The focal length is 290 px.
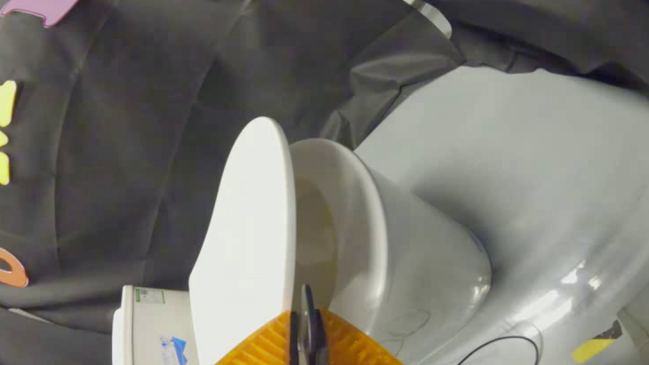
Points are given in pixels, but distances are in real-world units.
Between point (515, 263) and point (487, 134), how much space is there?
32.6 centimetres

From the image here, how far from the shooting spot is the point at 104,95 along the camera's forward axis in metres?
0.632

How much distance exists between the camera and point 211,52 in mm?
737

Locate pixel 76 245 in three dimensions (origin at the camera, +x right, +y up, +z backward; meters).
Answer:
(-0.989, -0.272, -0.794)

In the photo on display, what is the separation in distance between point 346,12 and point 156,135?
2.411ft

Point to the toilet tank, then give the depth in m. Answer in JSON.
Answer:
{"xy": [149, 351], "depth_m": 0.355}

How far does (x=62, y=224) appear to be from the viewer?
726 millimetres

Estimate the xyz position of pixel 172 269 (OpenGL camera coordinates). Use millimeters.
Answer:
(-680, -442, -1096)

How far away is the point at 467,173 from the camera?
22.85 inches

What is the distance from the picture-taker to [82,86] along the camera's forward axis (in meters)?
0.570

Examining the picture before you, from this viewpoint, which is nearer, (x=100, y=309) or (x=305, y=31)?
(x=305, y=31)

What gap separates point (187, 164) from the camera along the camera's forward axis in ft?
2.958

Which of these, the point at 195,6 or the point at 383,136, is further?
the point at 383,136

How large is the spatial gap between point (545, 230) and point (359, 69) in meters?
0.770

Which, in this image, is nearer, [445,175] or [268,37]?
[445,175]

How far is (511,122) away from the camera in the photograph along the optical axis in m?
0.512

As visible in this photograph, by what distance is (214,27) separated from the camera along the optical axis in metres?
0.679

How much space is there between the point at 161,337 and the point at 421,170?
2.419ft
